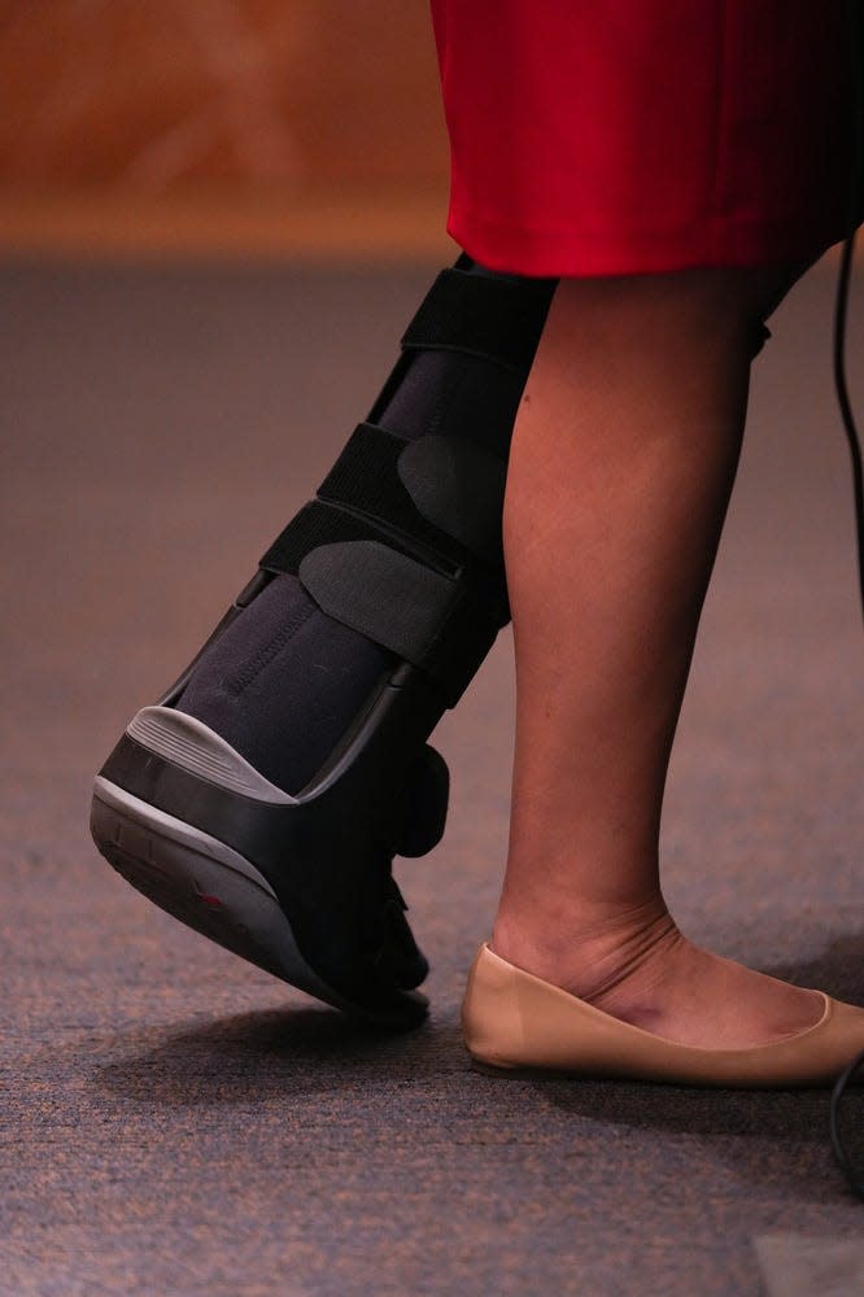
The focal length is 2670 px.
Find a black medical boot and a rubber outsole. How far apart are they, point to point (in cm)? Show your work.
Black medical boot: pixel (340, 677), depth ~ 149.2 cm
Rubber outsole: pixel (216, 895), depth ~ 142.4 cm
Offset in the image plane ~ 13.2 cm
Depth offset = 149.2 - 142.4 = 6.8 cm
Total distance = sqrt(offset in the image plane**2 + depth offset**2) = sqrt(13.2**2 + 6.8**2) = 14.8 cm
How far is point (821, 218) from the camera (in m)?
1.383
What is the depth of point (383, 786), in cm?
148.9
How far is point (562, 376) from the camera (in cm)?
142.2
